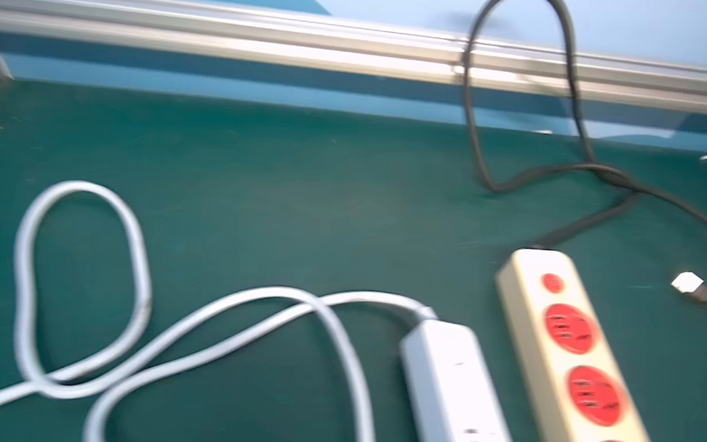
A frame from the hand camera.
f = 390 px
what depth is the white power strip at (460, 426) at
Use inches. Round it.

8

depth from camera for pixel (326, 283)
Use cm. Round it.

29

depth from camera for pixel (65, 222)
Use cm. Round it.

29

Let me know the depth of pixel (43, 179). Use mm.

313

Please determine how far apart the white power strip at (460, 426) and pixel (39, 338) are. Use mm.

267

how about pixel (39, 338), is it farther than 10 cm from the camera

Yes

